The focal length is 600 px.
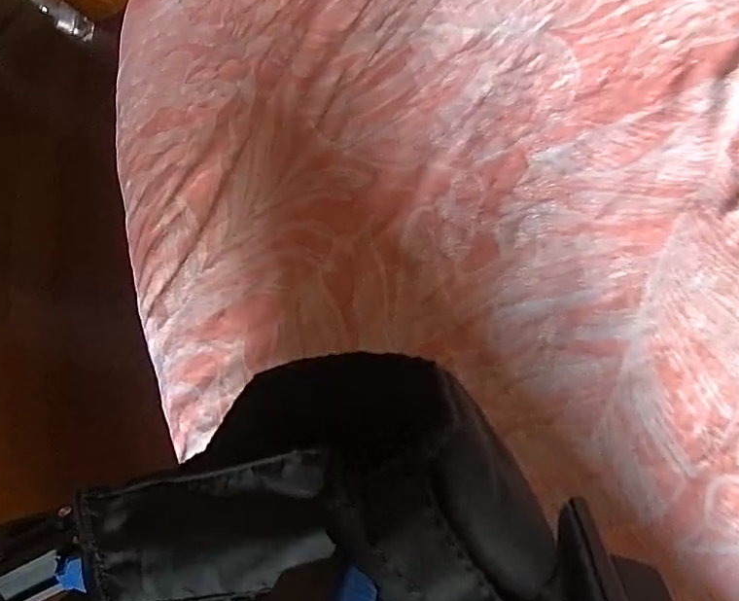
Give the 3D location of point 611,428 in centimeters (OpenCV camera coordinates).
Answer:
(13.4, 7.1, 30.9)

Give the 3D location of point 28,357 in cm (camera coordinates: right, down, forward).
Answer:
(-101.1, 13.3, 154.4)

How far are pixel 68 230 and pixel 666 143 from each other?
5.613 feet

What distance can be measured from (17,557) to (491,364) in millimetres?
277

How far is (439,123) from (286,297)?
16.4 centimetres

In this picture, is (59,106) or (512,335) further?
(59,106)

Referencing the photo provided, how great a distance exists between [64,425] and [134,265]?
1138 millimetres

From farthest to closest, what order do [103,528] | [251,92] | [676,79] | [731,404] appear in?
[251,92] → [676,79] → [731,404] → [103,528]

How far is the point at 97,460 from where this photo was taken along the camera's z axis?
134.1 centimetres

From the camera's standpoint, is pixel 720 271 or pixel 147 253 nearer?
pixel 720 271

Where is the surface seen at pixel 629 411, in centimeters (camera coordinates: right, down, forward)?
(14.5, 6.1, 30.7)

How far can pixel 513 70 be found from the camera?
0.401 metres

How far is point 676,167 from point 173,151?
17.01 inches

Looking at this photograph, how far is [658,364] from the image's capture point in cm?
30.7

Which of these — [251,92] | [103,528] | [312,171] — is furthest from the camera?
[251,92]

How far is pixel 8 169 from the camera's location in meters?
1.942

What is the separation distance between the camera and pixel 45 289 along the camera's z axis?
1621 mm

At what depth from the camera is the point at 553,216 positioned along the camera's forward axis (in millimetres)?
356

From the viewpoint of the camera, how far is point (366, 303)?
39.8 cm

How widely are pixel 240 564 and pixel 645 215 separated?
11.89 inches

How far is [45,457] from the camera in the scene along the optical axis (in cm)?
139.1

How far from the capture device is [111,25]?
71.74 inches

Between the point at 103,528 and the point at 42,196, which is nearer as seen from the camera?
the point at 103,528
